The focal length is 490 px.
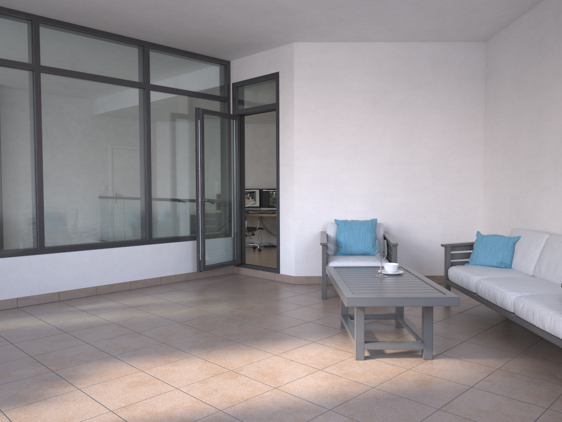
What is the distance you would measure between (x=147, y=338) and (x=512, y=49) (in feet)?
15.1

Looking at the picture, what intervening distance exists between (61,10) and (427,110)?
4.11 metres

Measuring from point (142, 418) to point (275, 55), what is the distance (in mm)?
4692

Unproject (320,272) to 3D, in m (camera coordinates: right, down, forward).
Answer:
(0.48, 0.74, 5.91)

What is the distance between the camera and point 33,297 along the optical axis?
488 centimetres

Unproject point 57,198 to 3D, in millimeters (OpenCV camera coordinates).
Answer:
(-2330, -135, 5084)

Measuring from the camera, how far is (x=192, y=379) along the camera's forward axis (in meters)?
2.94

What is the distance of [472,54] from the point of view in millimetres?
5809

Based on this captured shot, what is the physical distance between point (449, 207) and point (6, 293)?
491 centimetres

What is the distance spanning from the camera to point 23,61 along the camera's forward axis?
189 inches

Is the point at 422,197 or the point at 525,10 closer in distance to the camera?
the point at 525,10

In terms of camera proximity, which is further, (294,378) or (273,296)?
(273,296)

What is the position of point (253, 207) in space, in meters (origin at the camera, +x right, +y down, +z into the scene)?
(-0.59, -0.07, 10.57)

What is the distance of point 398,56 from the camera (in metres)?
5.81

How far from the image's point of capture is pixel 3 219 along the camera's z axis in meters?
4.72

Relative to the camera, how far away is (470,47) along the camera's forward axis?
5.80 m

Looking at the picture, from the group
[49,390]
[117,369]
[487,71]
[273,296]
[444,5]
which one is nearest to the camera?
[49,390]

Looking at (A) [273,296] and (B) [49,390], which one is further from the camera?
(A) [273,296]

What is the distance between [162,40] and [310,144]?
6.95ft

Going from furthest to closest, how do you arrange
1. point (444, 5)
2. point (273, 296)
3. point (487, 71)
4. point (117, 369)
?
1. point (487, 71)
2. point (273, 296)
3. point (444, 5)
4. point (117, 369)

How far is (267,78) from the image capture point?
6.13 metres

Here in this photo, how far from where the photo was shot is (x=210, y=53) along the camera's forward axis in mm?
6256

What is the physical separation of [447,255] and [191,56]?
3.92m
